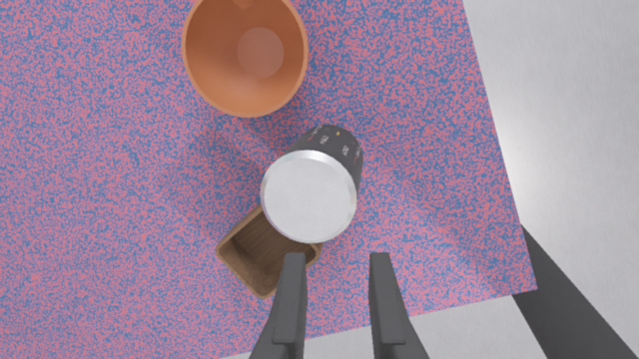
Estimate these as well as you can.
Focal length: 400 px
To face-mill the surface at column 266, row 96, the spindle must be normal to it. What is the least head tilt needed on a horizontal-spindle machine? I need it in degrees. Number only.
35

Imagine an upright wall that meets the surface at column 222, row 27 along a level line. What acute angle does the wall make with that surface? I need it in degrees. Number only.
39

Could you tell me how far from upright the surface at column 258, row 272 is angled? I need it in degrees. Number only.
0

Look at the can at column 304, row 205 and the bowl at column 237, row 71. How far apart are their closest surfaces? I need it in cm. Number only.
3

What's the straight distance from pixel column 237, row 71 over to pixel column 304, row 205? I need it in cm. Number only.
16

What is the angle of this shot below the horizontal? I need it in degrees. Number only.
72

